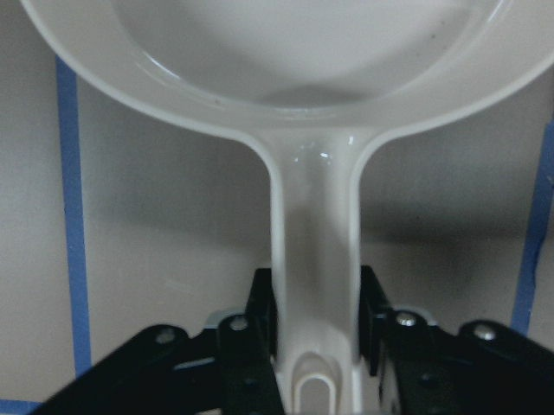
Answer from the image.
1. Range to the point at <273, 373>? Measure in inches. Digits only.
3.5
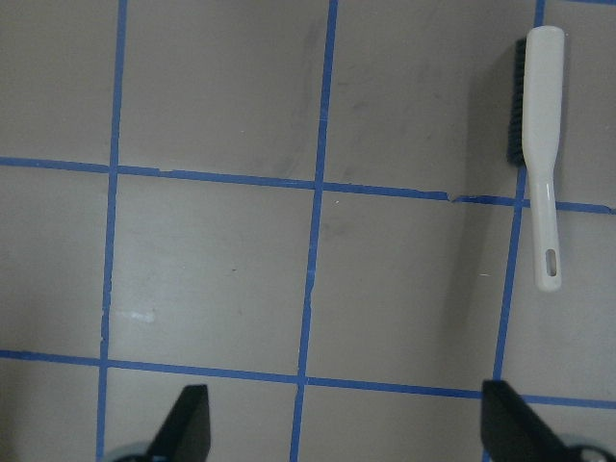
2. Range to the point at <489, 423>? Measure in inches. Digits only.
5.5
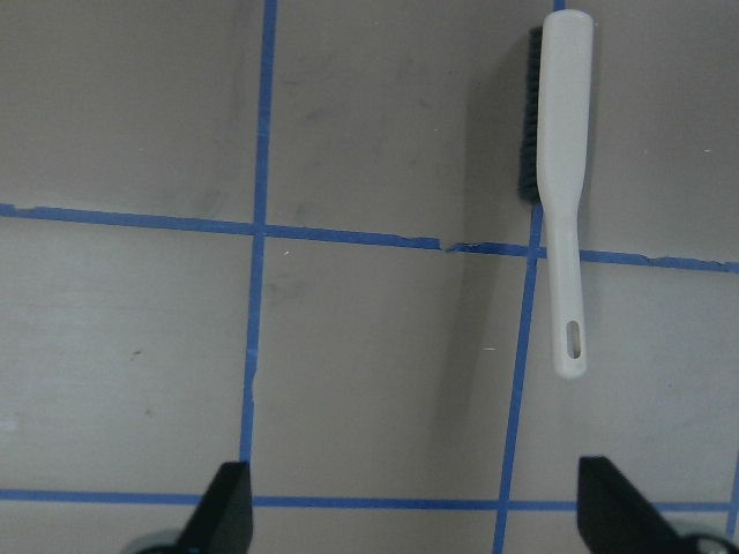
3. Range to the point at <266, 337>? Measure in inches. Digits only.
17.9
